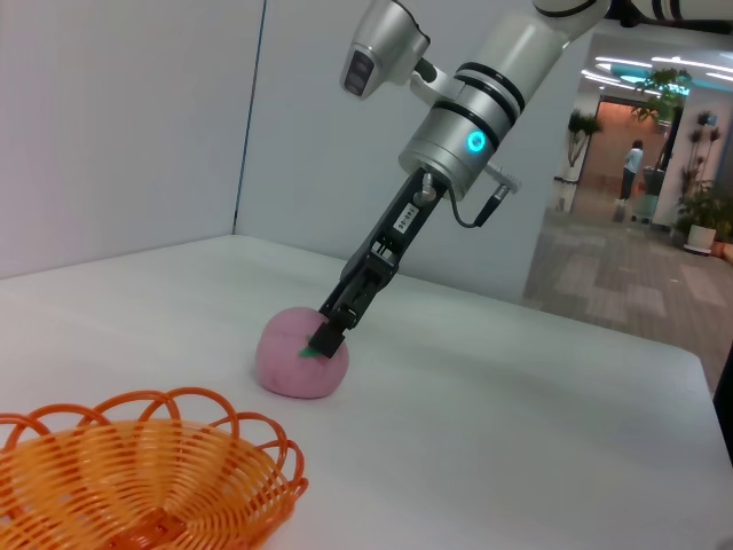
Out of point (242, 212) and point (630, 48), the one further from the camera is point (630, 48).
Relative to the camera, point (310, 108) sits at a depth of 802 millimetres.
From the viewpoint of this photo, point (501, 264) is 783 millimetres away.
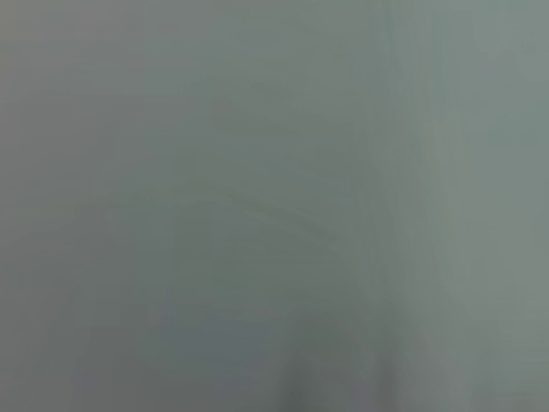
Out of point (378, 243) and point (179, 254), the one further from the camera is point (378, 243).
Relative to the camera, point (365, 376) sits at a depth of 217 millimetres.
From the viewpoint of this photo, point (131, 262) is 192 millimetres away.
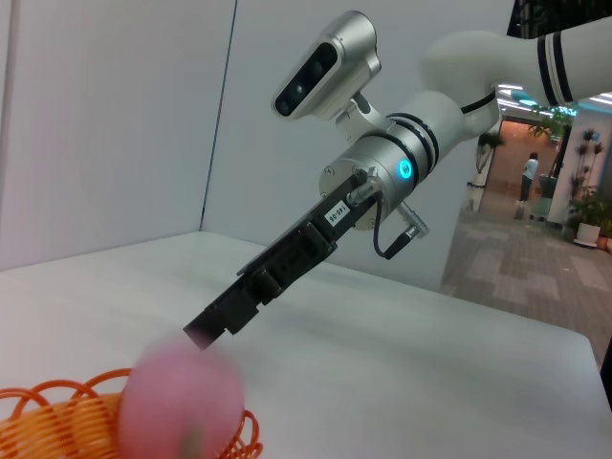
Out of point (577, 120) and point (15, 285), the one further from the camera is point (577, 120).
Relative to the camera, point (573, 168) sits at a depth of 3721 millimetres.
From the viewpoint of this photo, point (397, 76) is 752 millimetres away.
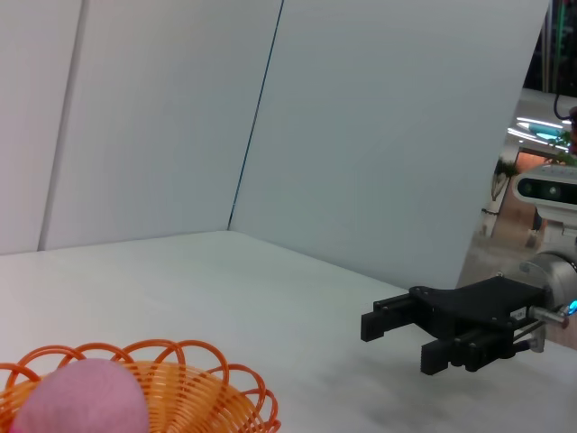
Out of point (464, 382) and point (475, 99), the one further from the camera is point (475, 99).
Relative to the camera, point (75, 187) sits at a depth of 582 millimetres.
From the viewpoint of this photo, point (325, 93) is 805 millimetres away.
